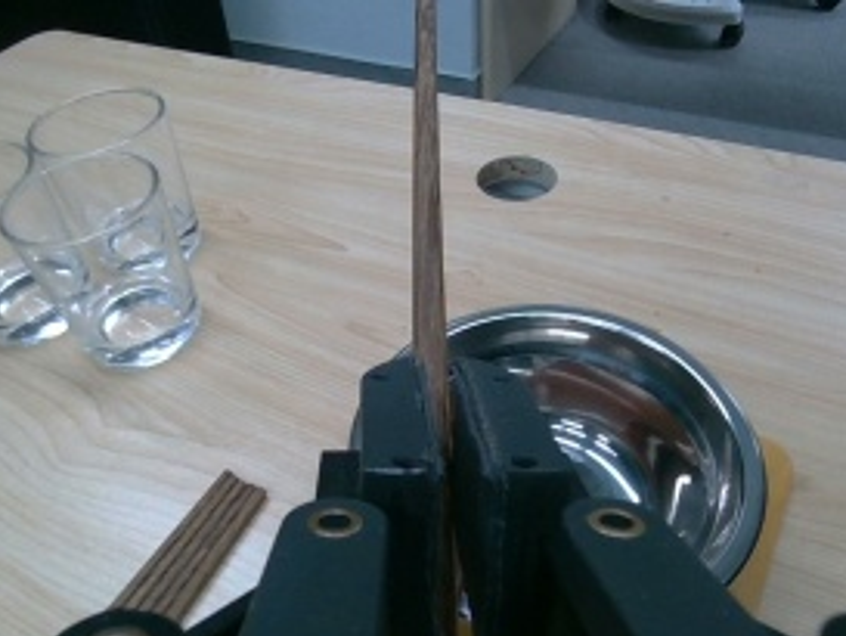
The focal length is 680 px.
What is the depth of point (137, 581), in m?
0.261
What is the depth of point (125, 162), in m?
0.323
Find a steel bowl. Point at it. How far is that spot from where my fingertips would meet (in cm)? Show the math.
Where the fingertips would meet: at (432, 411), depth ≈ 11.2 cm
Steel bowl: at (652, 429), depth ≈ 25.5 cm
Ahead = object depth − fingertip depth = 25.5 − 11.2 = 14.3 cm
Right of the fingertips ≈ 9.5 cm
Down from the fingertips ≈ 1.5 cm
Straight-line distance = √(ahead² + right² + down²) = √(14.3² + 9.5² + 1.5²) = 17.2 cm
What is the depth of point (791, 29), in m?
1.711
